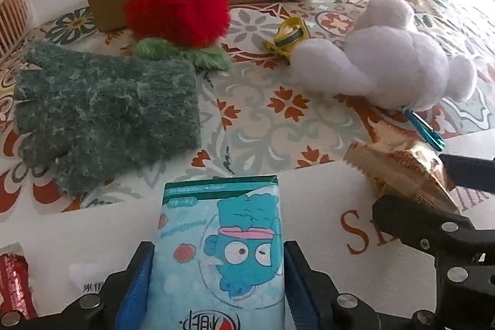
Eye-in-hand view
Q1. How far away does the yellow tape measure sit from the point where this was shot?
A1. 18.7 cm

